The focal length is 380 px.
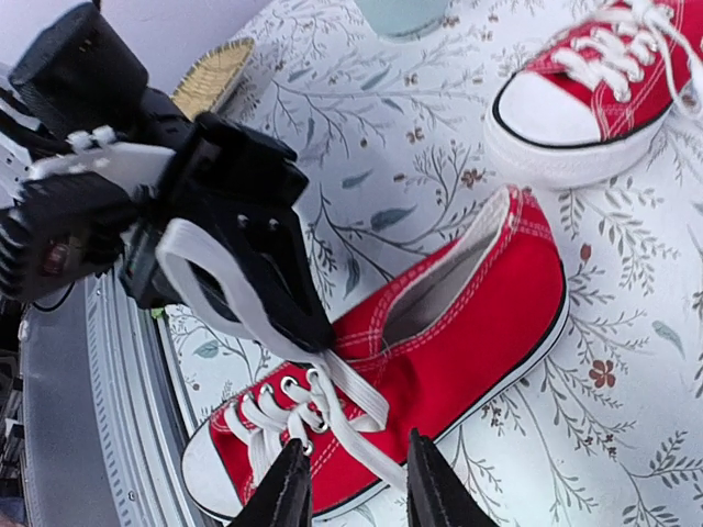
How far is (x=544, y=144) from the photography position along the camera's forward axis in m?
0.154

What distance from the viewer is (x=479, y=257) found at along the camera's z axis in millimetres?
136

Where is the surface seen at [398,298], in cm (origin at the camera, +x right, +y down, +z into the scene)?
(1.8, 1.4, 14.5)

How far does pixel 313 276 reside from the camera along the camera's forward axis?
9.88 inches

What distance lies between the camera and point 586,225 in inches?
6.78

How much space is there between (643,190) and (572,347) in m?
0.096

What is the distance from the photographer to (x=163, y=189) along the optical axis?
0.491 ft

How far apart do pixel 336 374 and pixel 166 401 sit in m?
0.237

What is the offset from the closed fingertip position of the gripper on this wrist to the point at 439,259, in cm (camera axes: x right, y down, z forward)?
(3.1, -5.3, 4.5)

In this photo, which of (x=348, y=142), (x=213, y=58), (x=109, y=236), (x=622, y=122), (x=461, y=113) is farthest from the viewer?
(x=213, y=58)

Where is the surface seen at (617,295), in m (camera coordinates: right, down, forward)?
(0.130, 0.017, 0.152)

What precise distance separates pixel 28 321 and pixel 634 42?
1070mm

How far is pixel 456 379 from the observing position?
0.477ft

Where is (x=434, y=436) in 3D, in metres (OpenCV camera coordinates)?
(0.035, 0.076, 0.148)

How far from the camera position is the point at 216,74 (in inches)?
17.85

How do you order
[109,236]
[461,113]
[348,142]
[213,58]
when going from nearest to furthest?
[109,236] < [461,113] < [348,142] < [213,58]

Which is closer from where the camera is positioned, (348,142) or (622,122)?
(622,122)

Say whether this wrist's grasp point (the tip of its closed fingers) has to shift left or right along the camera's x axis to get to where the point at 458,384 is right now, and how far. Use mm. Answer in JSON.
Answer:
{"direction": "right", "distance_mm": 42}

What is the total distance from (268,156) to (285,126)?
188mm

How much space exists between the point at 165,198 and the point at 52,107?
81mm

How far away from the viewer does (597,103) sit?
14.5 cm

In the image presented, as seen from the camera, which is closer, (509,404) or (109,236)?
(109,236)

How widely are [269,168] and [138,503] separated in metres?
0.324

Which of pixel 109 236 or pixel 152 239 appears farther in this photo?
pixel 152 239

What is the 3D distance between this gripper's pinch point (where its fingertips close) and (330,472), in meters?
0.085

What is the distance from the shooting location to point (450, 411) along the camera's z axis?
5.74 inches

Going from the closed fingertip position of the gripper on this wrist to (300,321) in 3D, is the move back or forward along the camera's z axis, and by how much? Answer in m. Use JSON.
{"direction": "forward", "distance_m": 0.052}
